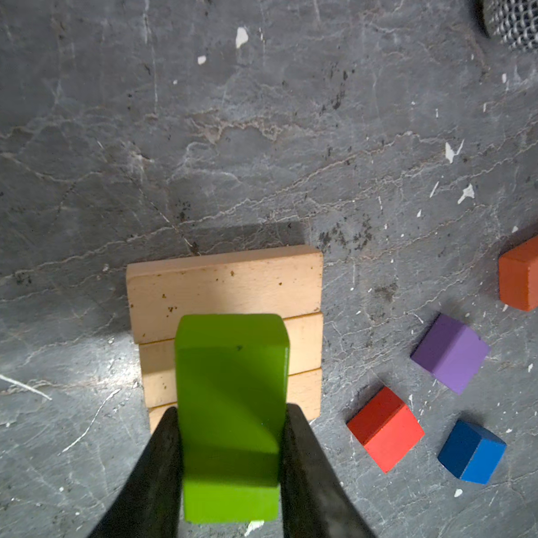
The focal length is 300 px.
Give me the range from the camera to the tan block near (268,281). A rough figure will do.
12 cm
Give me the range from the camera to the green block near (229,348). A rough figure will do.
8 cm
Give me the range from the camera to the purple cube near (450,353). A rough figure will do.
16 cm
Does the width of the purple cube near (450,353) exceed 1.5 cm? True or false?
true
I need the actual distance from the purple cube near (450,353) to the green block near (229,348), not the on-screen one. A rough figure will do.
14 cm
